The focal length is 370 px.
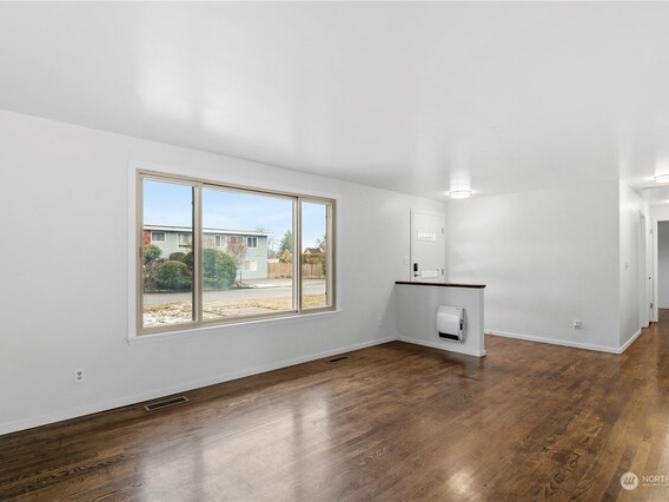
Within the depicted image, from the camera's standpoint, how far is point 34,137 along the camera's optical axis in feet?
9.71

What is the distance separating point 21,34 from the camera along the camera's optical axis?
1.88 m

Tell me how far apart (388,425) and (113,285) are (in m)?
2.71

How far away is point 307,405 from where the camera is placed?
3.37m

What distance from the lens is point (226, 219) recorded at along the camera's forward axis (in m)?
4.21

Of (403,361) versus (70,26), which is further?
(403,361)

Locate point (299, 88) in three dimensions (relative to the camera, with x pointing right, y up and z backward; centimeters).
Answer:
(-24, 111, -250)

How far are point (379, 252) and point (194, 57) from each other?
427 cm

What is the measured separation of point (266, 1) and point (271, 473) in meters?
2.63

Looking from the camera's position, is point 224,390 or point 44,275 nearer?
point 44,275

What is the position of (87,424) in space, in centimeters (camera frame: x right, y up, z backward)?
(-201, -142, -296)

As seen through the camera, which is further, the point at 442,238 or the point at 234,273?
the point at 442,238

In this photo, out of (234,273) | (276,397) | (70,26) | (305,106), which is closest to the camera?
(70,26)

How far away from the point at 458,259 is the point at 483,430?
15.0ft

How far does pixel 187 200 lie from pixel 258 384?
2109 mm

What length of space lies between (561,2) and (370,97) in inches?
48.6

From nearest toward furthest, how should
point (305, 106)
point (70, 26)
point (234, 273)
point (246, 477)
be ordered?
point (70, 26) → point (246, 477) → point (305, 106) → point (234, 273)

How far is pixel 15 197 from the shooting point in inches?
113

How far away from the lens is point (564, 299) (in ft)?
18.6

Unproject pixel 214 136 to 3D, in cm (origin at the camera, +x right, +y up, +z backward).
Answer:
(-112, 108, -341)

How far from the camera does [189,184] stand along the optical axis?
386cm

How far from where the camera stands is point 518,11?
5.59 feet

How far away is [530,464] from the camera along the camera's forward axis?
2.42m
